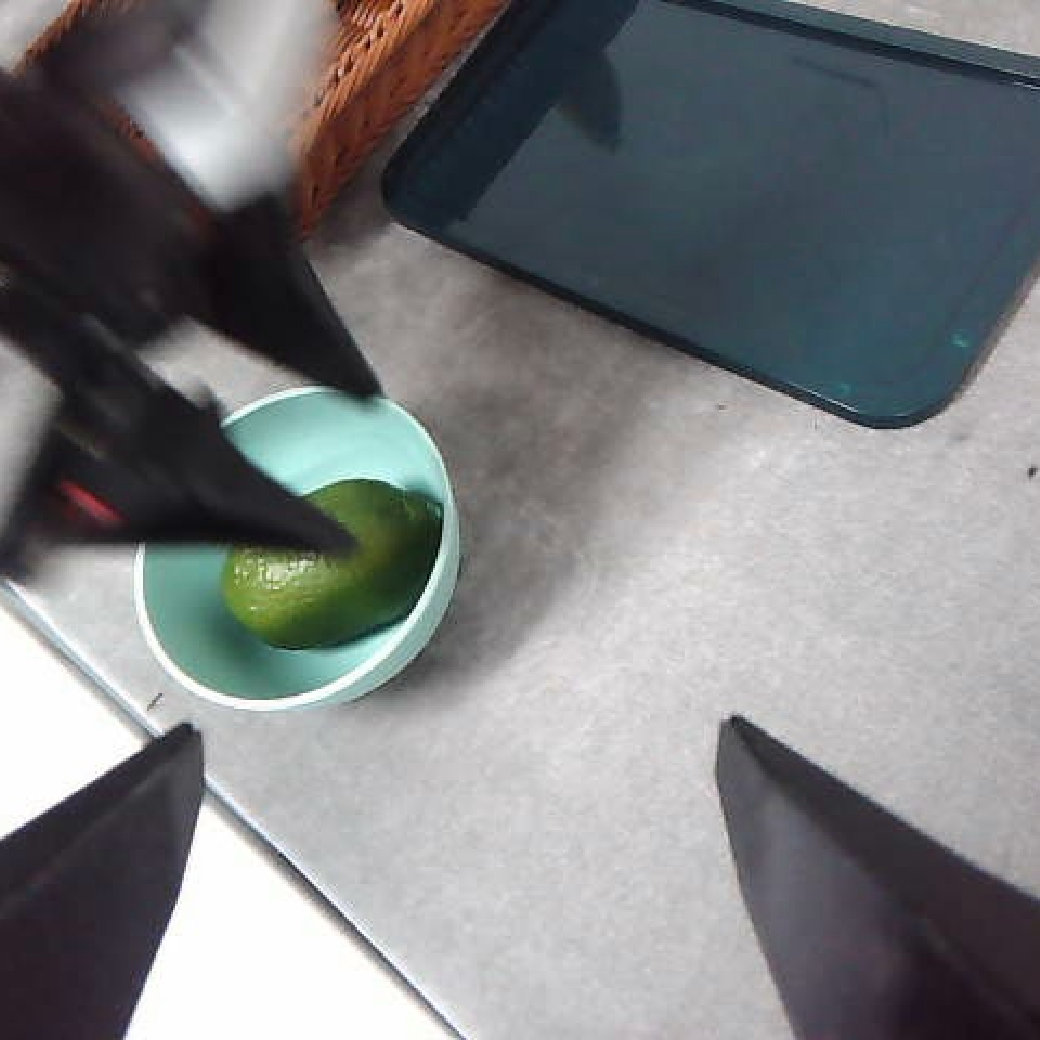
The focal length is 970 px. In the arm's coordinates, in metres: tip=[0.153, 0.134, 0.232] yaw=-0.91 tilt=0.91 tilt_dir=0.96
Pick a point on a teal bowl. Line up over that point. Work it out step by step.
Teal bowl: at (308, 438)
Where the gripper would land: (700, 916)
Gap right in the image ~ -0.125 m
Gap up in the image ~ 0.170 m
Image right, in the arm's axes = (cos(yaw), sin(yaw)) = (cos(-0.91), sin(-0.91)) = (0.614, -0.790)
Image up, in the arm's axes = (-sin(yaw), cos(yaw)) = (0.790, 0.614)
Move = gap right * image right + gap up * image up = -0.125 * (0.614, -0.790) + 0.170 * (0.790, 0.614) = (0.058, 0.203) m
New position = tip + move = (0.153, 0.134) + (0.058, 0.203) = (0.211, 0.337) m
Length of the move = sqrt(0.058**2 + 0.203**2) = 0.211 m
Lined up to begin with (within 0.02 m)? 0.211 >= 0.02, so no
